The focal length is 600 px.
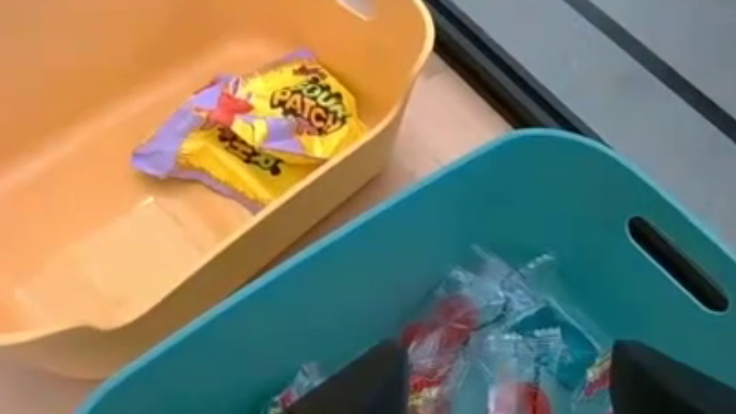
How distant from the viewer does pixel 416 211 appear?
7.97 inches

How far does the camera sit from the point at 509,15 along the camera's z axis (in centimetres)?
171.5

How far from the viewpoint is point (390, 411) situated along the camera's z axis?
0.084 m

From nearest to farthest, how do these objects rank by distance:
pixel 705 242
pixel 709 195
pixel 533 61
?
pixel 705 242 < pixel 709 195 < pixel 533 61

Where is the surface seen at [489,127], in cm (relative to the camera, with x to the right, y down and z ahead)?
(6.6, -4.2, 31.5)

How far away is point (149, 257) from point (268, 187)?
58mm

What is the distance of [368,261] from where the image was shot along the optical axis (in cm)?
20.2

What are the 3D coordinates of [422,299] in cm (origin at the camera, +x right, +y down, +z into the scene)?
(2.2, 3.8, 24.0)

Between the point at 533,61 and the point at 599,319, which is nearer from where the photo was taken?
the point at 599,319

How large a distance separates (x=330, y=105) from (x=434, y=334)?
12.1 cm

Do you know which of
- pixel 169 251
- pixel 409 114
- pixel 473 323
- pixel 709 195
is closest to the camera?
pixel 473 323

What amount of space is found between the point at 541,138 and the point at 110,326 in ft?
0.511

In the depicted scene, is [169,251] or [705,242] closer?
[705,242]

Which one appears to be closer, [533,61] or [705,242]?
[705,242]

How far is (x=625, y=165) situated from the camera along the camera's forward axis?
204 mm

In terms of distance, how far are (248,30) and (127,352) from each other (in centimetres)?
18.5

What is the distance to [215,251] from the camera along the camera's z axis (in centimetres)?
21.5

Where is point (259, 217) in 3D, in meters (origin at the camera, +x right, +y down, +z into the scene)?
(-0.038, 0.004, 0.223)

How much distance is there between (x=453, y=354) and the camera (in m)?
0.229

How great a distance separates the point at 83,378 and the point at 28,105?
125 mm

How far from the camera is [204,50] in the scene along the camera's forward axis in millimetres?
329

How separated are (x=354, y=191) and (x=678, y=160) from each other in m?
1.391

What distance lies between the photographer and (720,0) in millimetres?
1786
